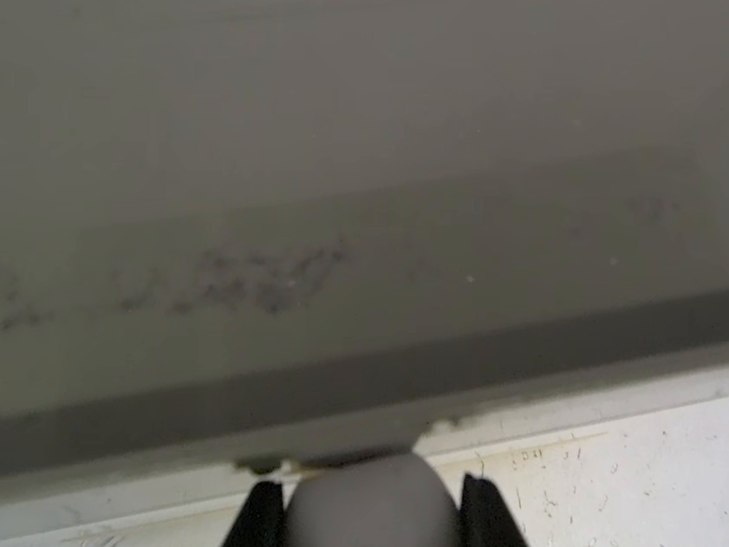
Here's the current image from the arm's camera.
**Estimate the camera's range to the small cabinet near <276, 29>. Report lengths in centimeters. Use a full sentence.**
The z-distance from the camera to the small cabinet near <276, 29> is 8.7 centimeters.

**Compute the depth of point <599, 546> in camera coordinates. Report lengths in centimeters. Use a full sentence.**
Relative to the camera, point <599, 546> sits at a depth of 26.3 centimeters.

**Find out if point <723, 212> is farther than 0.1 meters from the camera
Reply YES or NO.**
NO

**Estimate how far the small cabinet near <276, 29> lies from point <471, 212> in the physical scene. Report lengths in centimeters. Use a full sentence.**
The straight-line distance between point <471, 212> and the small cabinet near <276, 29> is 4.0 centimeters.

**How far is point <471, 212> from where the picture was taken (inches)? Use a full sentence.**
The distance from the camera to point <471, 212> is 3.1 inches.

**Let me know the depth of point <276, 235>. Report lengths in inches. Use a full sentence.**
Measured from the camera, point <276, 235> is 3.0 inches away.

